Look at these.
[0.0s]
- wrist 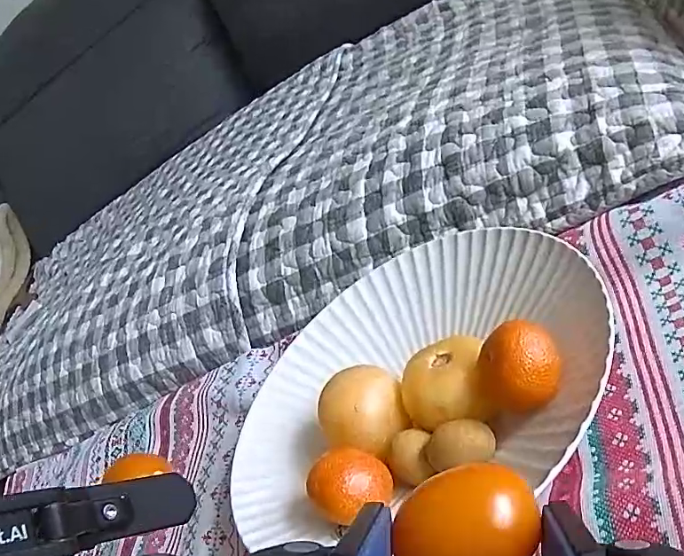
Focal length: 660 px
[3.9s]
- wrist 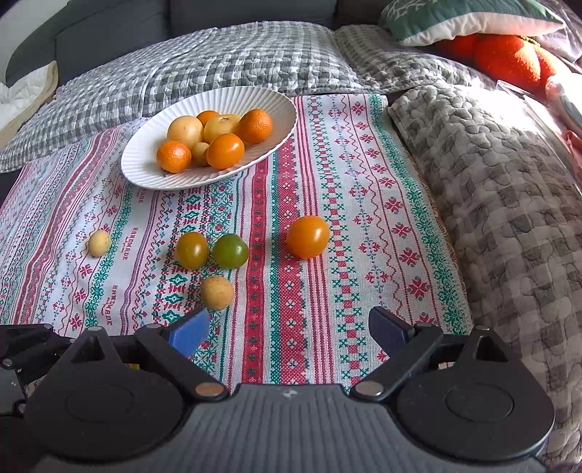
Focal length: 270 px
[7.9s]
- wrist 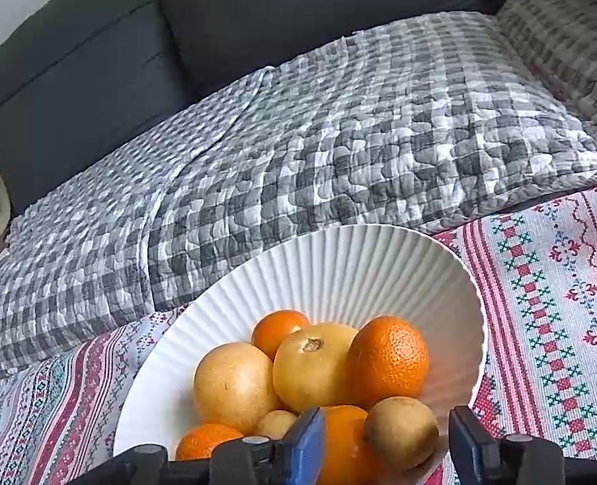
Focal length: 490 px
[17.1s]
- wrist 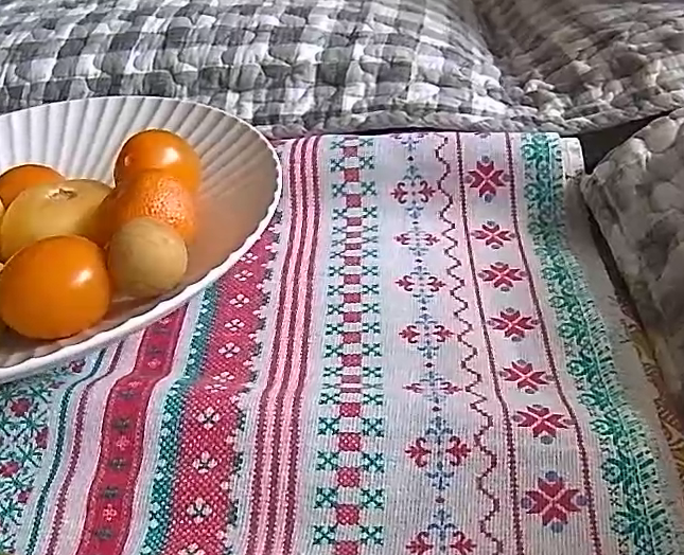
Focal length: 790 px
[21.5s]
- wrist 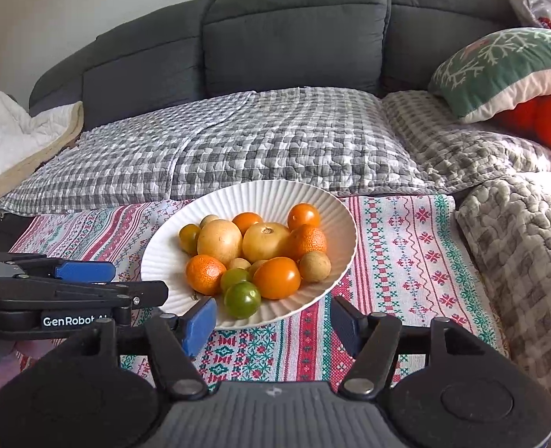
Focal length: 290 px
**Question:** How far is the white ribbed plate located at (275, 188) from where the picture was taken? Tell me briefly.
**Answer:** 35 cm from the camera.

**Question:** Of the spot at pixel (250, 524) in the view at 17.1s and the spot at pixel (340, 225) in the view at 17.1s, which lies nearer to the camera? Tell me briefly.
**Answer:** It's the spot at pixel (250, 524) in the view at 17.1s.

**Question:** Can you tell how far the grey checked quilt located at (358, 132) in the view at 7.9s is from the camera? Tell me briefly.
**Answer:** Somewhere near 37 cm.

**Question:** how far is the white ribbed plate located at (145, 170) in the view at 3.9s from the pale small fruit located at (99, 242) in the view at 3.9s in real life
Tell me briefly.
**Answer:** It's about 9 cm.

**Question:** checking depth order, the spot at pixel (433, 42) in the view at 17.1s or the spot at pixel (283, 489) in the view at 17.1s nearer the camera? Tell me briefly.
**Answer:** The spot at pixel (283, 489) in the view at 17.1s is the nearer one.

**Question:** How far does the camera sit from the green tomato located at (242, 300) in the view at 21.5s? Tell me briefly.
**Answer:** About 20 cm.

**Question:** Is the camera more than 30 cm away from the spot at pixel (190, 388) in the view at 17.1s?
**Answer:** no

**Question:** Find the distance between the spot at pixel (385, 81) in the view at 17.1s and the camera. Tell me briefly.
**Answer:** Somewhere near 37 cm.

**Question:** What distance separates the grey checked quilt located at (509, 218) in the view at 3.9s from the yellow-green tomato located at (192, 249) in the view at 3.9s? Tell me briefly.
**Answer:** roughly 26 cm

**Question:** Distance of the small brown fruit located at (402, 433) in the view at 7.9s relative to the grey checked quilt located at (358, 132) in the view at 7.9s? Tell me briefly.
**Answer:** Around 26 cm.

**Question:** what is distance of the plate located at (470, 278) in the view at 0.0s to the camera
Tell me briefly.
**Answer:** It's about 36 cm away.

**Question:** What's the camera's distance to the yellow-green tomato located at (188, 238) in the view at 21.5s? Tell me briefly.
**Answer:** Depth: 29 cm.

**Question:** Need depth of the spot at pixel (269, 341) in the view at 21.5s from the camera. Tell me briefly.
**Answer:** Maybe 22 cm.

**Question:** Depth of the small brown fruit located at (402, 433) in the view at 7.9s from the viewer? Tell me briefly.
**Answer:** The small brown fruit located at (402, 433) in the view at 7.9s sits about 16 cm away.

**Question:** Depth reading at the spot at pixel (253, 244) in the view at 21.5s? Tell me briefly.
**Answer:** Roughly 27 cm from the viewpoint.

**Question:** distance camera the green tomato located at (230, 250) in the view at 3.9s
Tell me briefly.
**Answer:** It's about 20 cm away.

